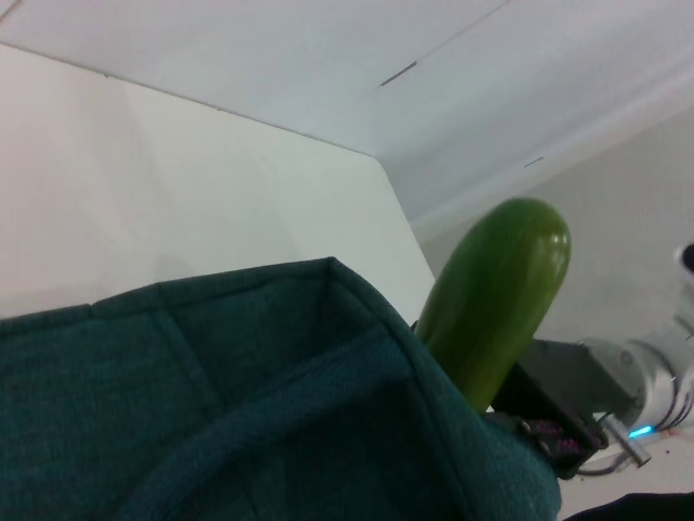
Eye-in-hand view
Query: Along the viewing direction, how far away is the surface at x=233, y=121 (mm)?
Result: 609
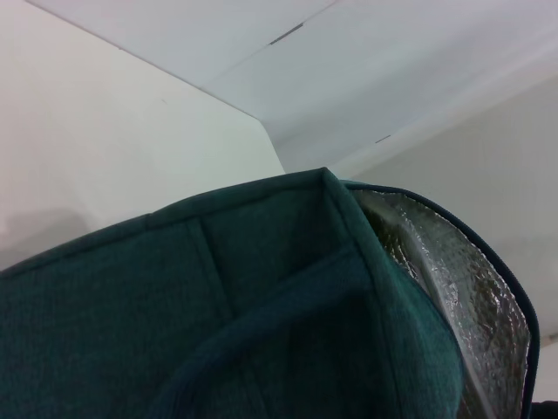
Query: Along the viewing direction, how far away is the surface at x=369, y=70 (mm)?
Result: 801
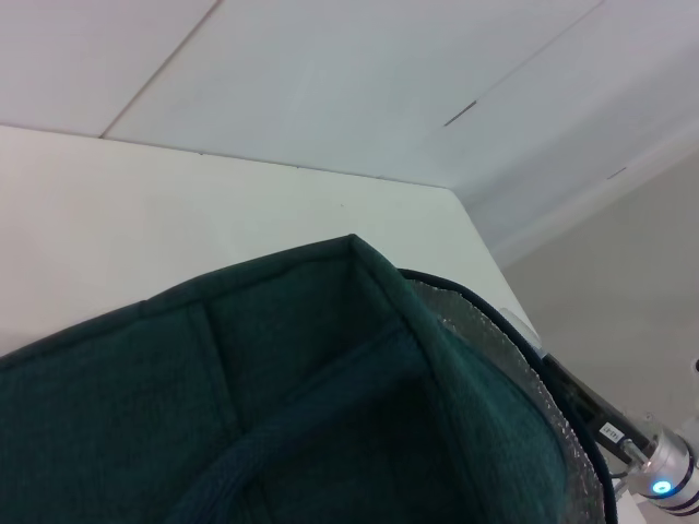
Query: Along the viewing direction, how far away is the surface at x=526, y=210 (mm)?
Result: 1273
